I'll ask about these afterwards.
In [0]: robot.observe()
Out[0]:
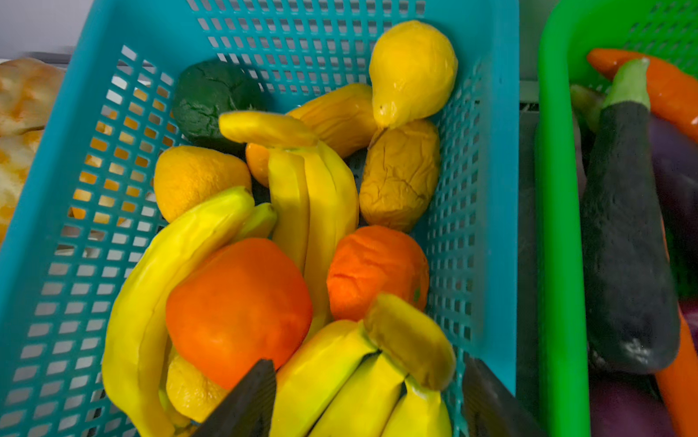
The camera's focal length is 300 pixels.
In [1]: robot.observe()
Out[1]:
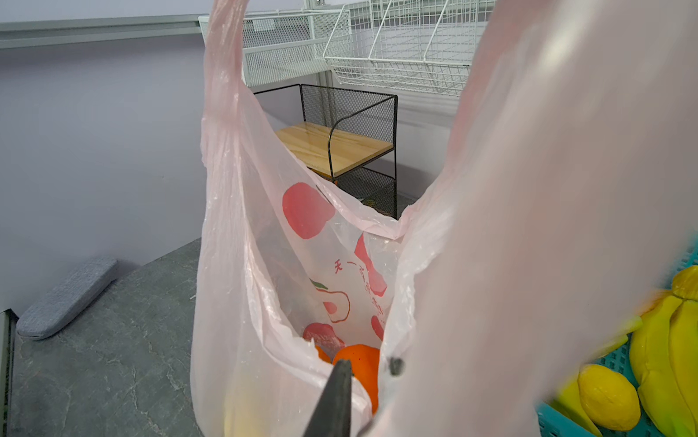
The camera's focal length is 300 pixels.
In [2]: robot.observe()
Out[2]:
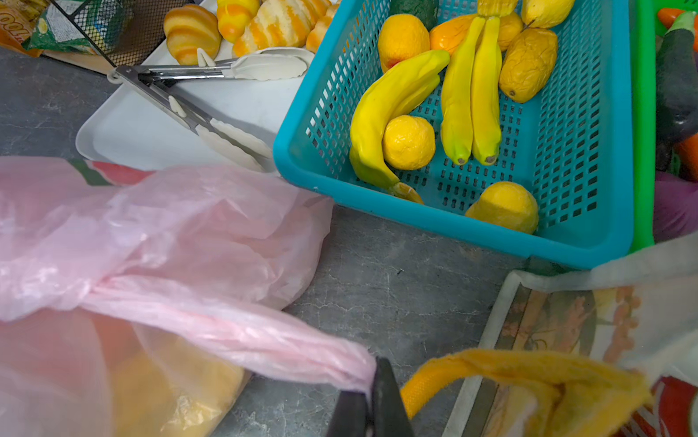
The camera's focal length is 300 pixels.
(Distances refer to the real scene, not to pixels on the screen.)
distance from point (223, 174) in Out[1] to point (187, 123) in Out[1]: 55.8 centimetres
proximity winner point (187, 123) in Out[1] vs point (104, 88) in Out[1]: Point (104, 88) in Out[1]
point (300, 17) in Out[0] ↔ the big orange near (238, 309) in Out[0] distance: 17.9 centimetres
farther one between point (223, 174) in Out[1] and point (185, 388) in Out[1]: Point (185, 388) in Out[1]
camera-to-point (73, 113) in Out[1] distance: 51.9 centimetres
